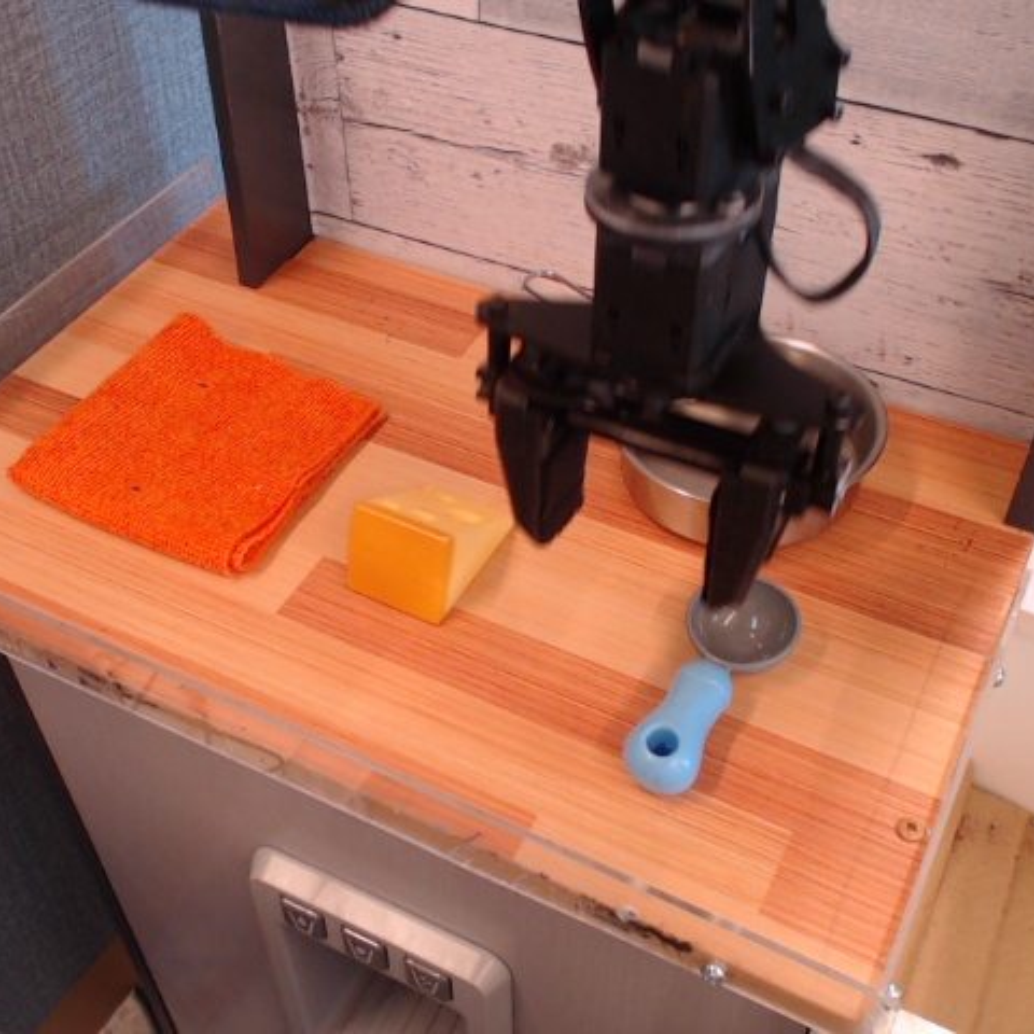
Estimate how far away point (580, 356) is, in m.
0.325
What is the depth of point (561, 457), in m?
0.360
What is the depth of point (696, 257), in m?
0.290
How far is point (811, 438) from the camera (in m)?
0.326
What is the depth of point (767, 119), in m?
0.270
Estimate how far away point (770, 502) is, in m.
0.316
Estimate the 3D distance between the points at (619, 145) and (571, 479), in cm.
11.2
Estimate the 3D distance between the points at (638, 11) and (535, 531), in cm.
14.0
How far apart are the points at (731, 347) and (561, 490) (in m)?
0.067
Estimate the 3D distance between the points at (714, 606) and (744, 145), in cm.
12.4
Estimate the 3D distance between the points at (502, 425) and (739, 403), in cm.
6.7
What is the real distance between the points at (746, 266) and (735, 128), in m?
0.046
